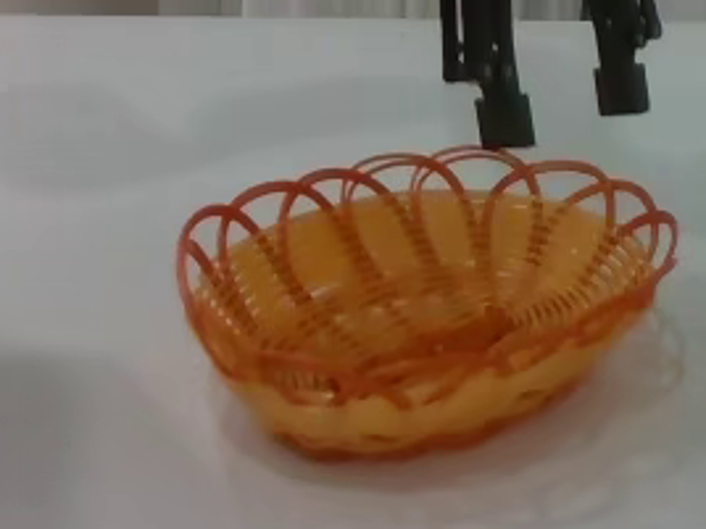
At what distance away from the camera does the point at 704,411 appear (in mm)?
508

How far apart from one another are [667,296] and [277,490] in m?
0.19

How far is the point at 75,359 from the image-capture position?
0.52m

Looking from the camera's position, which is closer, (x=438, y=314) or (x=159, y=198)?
(x=438, y=314)

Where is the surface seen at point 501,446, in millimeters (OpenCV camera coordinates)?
(45, 55, 484)

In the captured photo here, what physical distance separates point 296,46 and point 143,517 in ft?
1.40

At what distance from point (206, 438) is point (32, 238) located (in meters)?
0.16

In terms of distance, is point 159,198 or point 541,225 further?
point 159,198

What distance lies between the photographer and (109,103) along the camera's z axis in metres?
0.74

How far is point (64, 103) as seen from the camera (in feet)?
2.41

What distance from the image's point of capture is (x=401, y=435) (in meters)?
0.45

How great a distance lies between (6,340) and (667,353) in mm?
220

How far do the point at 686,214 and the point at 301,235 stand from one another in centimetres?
19.0

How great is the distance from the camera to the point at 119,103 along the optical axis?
2.424ft

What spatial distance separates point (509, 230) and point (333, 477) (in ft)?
0.42

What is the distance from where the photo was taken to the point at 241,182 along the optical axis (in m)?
0.66

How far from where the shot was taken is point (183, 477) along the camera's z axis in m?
0.46

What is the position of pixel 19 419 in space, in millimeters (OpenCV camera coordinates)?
(-99, 46, 487)

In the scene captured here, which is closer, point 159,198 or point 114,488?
point 114,488

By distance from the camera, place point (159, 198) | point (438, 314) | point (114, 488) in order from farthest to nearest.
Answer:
point (159, 198) > point (438, 314) > point (114, 488)

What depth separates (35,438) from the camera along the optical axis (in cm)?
47.9

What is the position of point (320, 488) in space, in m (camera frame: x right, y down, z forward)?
(-0.009, 0.064, 0.461)

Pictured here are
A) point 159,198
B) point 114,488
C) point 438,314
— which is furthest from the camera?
point 159,198
